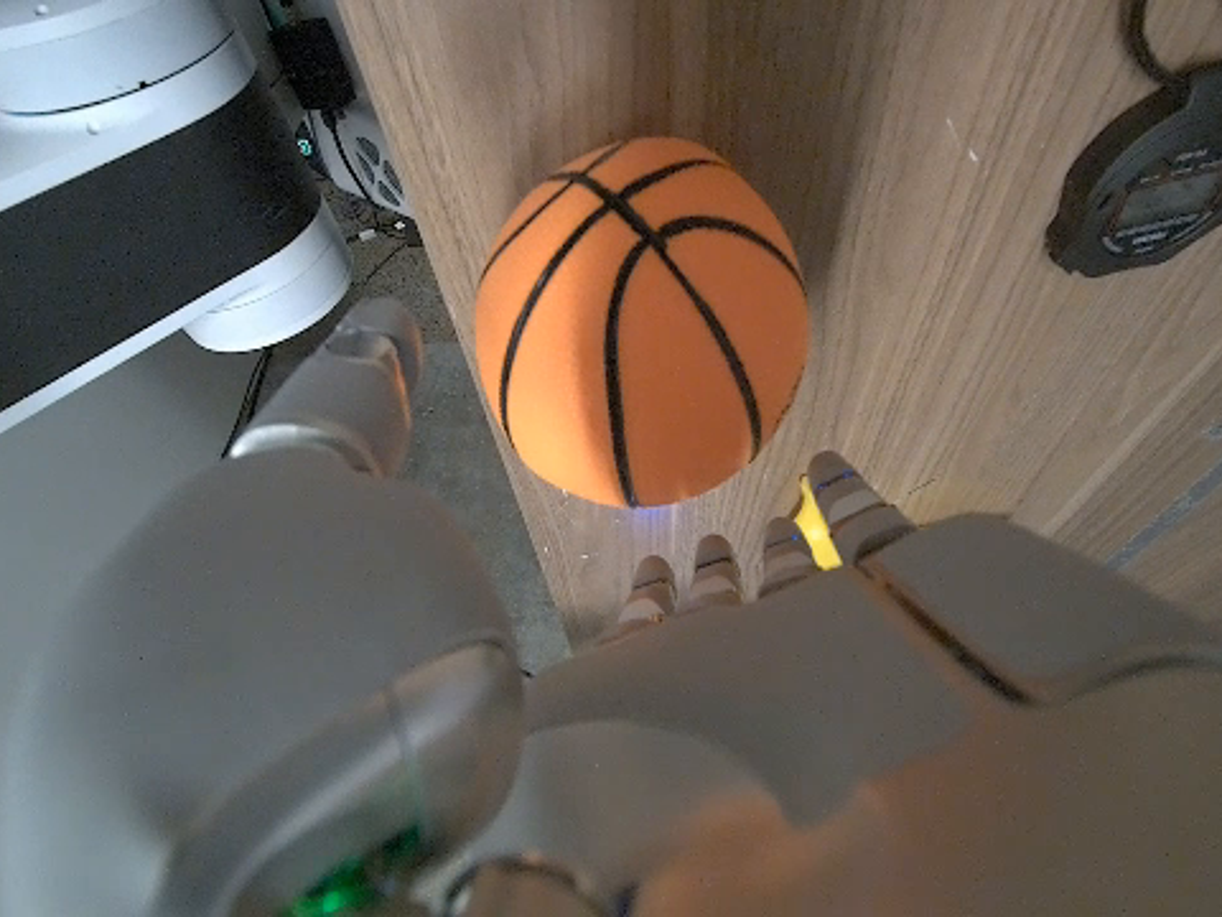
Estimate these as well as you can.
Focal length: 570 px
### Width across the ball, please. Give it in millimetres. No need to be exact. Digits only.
102

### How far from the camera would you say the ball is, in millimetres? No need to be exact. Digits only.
153

